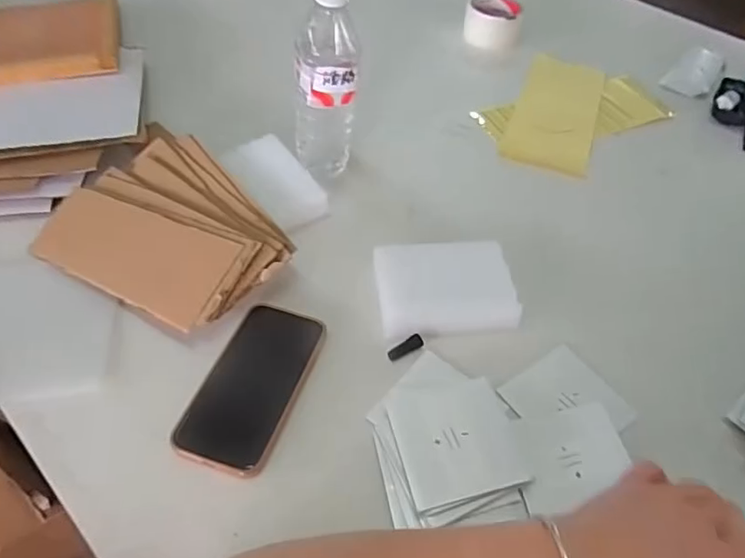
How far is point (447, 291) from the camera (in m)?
0.524
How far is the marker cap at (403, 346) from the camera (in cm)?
50.0
